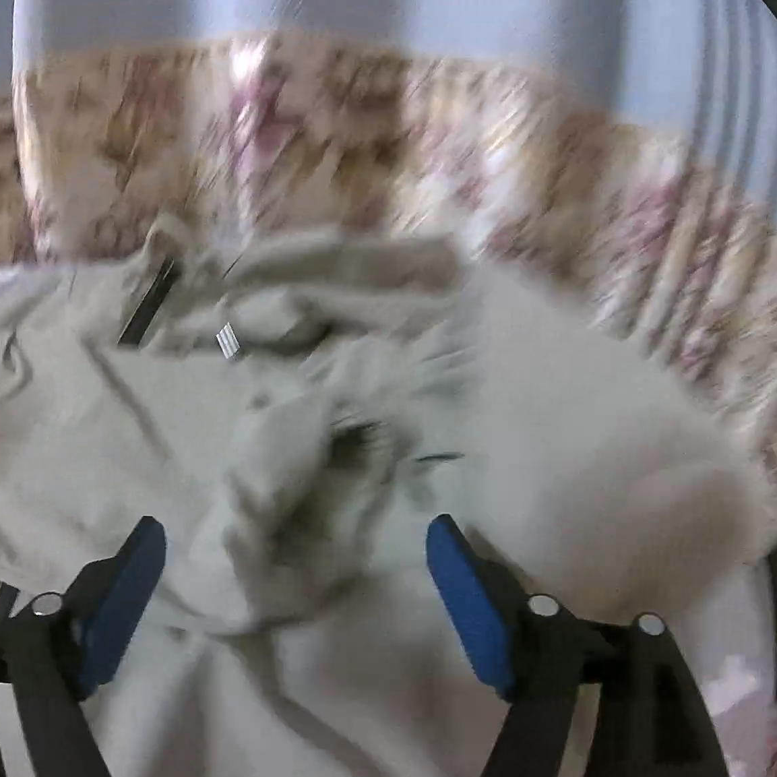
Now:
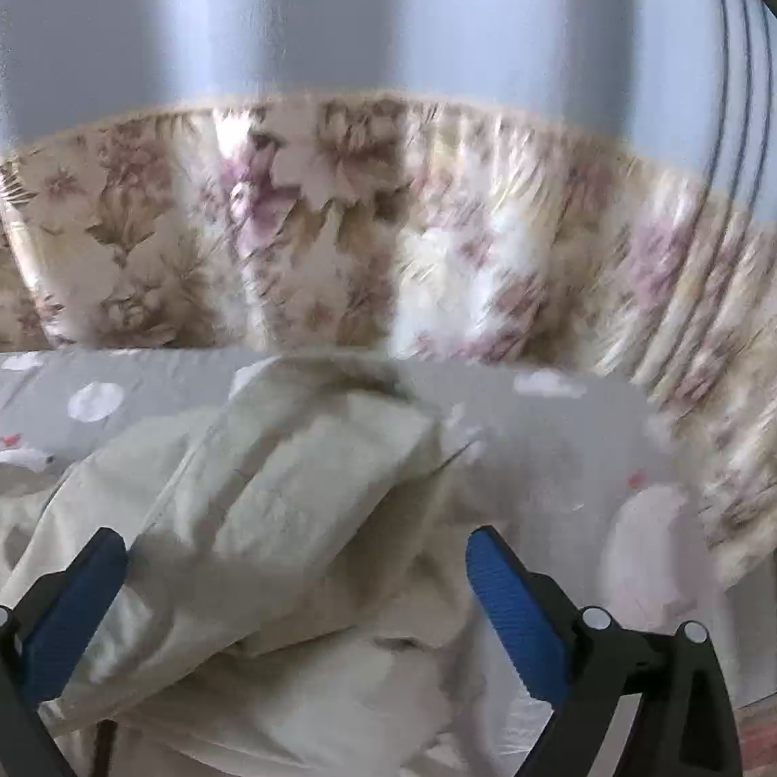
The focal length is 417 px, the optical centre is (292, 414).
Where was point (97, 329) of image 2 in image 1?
[86, 245]
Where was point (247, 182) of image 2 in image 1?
[255, 103]
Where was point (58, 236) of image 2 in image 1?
[66, 153]
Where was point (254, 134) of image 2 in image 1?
[267, 60]
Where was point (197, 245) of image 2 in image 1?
[197, 177]
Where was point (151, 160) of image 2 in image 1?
[166, 90]
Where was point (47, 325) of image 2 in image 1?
[39, 239]
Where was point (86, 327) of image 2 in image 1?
[76, 241]
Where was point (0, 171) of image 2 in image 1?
[24, 81]
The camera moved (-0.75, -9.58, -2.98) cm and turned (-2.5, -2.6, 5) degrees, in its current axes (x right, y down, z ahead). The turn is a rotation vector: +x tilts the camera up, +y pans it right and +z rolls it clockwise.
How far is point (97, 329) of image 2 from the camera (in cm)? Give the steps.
Match in image 1: (86, 245)
Lens distortion: too large to triangulate
Estimated depth ≈ 45.7 cm
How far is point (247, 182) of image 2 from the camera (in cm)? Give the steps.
Match in image 1: (255, 103)
Lens distortion: too large to triangulate
Estimated depth ≈ 34.0 cm
